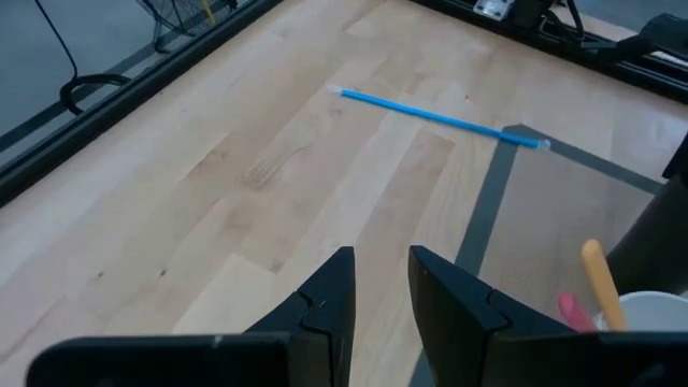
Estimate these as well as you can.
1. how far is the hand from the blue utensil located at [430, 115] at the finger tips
374 mm, roughly.
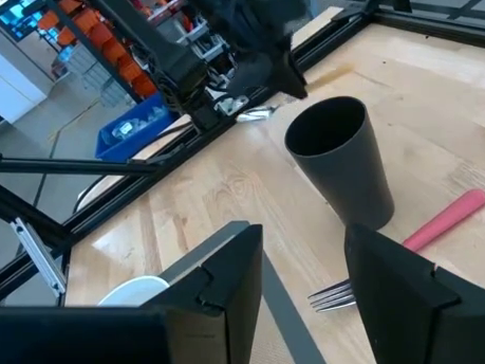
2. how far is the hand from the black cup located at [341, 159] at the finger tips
182 mm, roughly.
